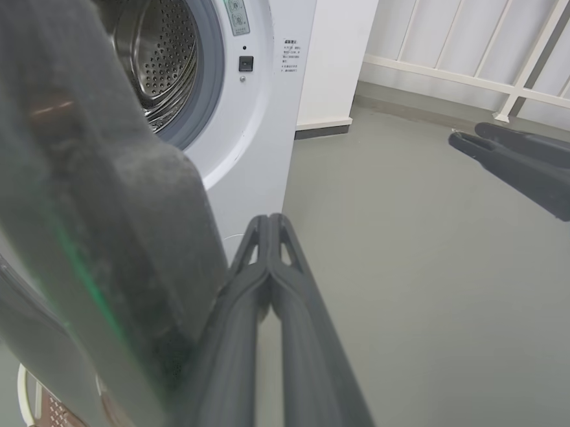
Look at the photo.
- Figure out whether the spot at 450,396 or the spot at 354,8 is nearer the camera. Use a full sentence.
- Looking at the spot at 354,8 and the spot at 450,396, what sits nearer the lens is the spot at 450,396.
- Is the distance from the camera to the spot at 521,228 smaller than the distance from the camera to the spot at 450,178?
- Yes.
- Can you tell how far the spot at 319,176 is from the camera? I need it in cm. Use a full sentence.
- From the lens, the spot at 319,176 is about 111.8 centimeters away.
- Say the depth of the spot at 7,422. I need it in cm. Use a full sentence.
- The depth at the spot at 7,422 is 47.6 centimeters.
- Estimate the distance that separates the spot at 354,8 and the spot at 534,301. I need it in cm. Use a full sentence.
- Between the spot at 354,8 and the spot at 534,301, the distance is 106.5 centimeters.
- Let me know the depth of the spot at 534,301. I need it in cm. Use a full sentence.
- The spot at 534,301 sits 81.7 centimeters from the camera.
